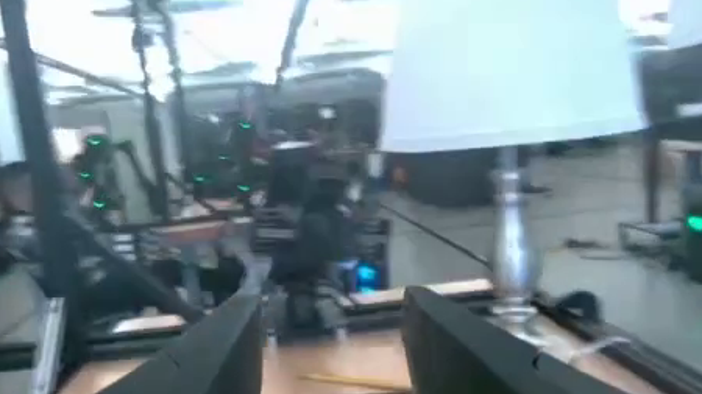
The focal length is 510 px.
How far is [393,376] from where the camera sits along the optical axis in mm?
627

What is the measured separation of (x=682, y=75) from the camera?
4070mm

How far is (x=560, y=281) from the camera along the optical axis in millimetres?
3569

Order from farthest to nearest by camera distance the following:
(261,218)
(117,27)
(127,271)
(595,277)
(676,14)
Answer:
(676,14) > (595,277) > (117,27) > (127,271) > (261,218)

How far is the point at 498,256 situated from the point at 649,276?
350.3 cm

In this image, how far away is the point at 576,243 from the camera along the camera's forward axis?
440.3 centimetres

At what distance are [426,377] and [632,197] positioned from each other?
5.14m

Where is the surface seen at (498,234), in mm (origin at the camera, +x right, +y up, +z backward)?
(165, -43, -597)

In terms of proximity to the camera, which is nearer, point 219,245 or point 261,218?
point 261,218

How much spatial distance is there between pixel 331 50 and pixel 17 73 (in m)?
2.99

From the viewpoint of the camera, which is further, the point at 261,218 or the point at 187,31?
the point at 187,31

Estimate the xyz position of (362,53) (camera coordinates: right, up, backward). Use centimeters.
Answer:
(6.8, 97.1, -354.0)

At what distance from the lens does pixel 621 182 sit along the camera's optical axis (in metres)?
4.83

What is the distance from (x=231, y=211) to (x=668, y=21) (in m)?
3.73

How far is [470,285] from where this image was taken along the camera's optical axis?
919 millimetres

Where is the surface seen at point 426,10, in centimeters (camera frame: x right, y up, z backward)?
(7.4, 18.9, -53.6)

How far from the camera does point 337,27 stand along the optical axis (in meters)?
3.50

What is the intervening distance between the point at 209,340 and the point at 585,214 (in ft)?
16.85

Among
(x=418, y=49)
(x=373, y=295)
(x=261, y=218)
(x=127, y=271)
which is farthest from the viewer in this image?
(x=373, y=295)

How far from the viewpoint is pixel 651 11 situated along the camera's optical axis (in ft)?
13.52

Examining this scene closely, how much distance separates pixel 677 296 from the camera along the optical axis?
10.336 feet

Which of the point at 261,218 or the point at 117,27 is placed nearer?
the point at 261,218

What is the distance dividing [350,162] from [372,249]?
4.72 inches
